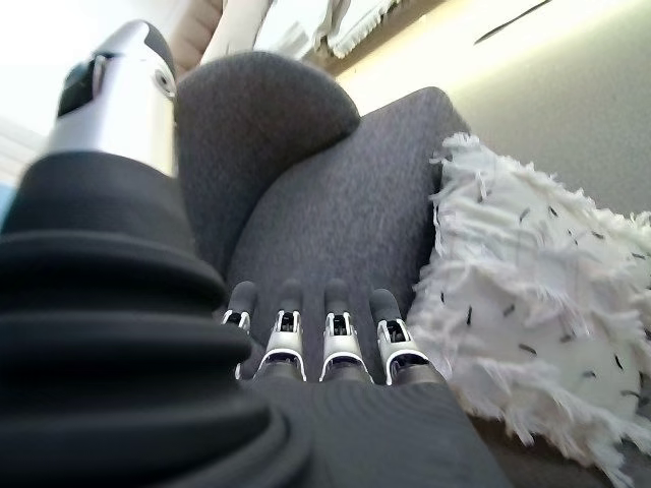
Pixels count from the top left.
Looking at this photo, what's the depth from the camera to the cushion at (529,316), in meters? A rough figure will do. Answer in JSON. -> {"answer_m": 0.38}
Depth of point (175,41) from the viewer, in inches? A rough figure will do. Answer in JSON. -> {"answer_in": 92}
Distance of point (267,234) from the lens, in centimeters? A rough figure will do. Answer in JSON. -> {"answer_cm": 76}
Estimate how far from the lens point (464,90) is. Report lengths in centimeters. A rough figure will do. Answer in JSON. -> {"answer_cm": 103}
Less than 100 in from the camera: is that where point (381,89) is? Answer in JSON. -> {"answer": true}
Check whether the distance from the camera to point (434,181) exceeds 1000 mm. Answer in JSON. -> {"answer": false}
